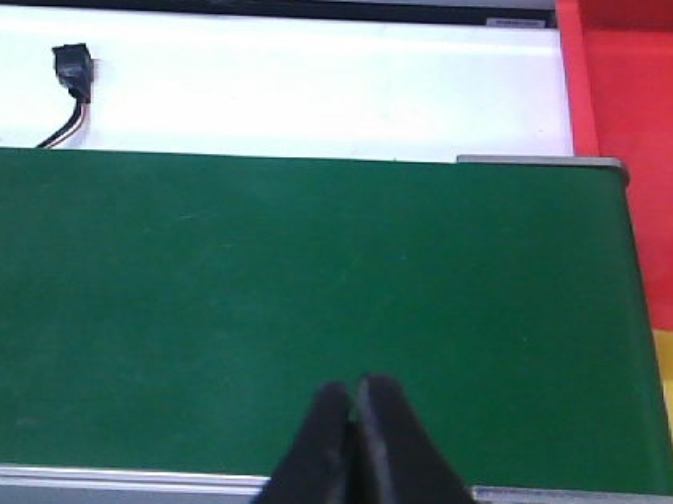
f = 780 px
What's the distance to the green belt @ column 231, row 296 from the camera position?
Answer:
Around 32 centimeters
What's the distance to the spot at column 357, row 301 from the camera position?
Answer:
Around 32 centimeters
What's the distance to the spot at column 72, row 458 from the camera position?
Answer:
Around 29 centimeters
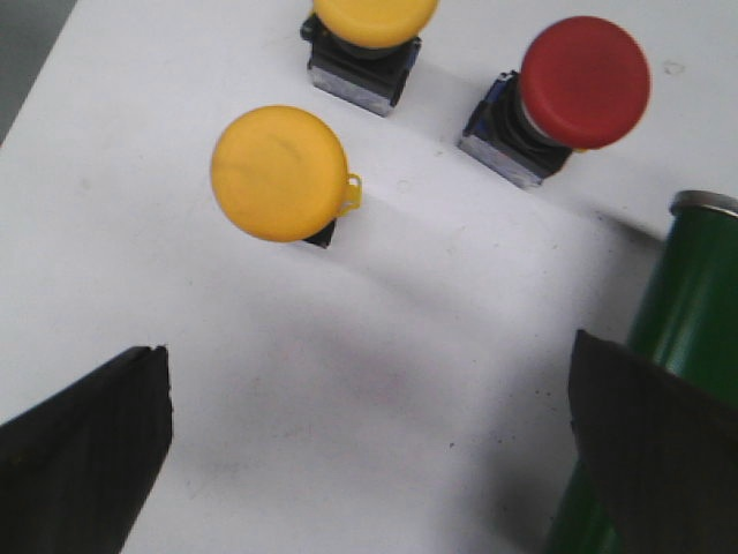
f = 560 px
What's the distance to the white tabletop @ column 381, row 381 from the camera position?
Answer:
Around 23 centimeters
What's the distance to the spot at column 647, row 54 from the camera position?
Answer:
Around 25 centimeters
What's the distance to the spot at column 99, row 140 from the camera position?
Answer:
Around 23 centimeters
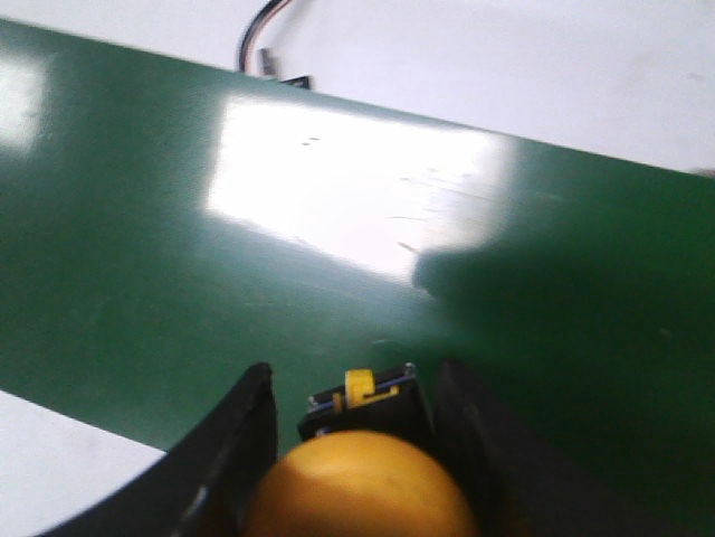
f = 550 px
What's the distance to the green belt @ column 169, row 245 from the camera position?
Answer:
Around 22 centimeters
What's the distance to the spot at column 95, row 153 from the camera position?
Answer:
Around 22 centimeters
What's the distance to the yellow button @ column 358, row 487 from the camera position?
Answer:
Around 8 centimeters
